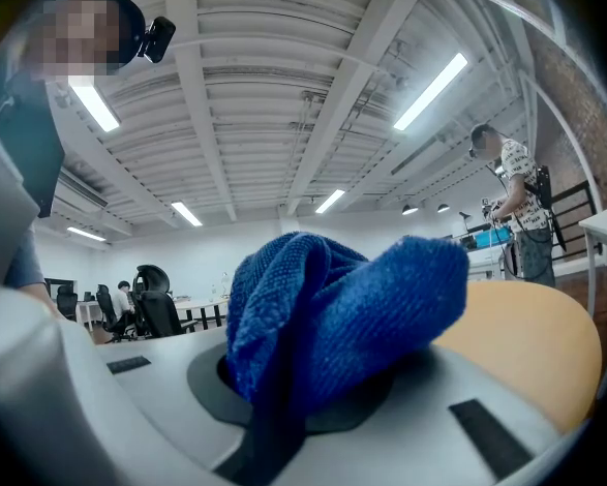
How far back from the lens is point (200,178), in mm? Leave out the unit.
2376
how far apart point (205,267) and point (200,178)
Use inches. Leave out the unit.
80.5
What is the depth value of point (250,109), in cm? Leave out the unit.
141.3
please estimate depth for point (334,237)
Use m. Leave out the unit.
3.996
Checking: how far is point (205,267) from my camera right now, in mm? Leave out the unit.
3300
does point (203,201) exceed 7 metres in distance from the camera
No
